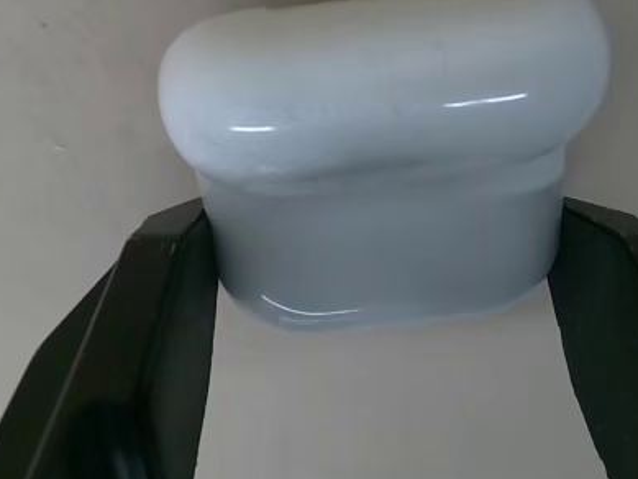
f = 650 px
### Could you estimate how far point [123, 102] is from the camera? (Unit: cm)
9.5 centimeters

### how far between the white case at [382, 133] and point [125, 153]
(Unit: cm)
4.7 centimeters

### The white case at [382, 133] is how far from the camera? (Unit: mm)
70 millimeters

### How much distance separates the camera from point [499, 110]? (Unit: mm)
70 millimeters

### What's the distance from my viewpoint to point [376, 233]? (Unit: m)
0.085 meters

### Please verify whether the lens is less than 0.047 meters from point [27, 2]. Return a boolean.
False

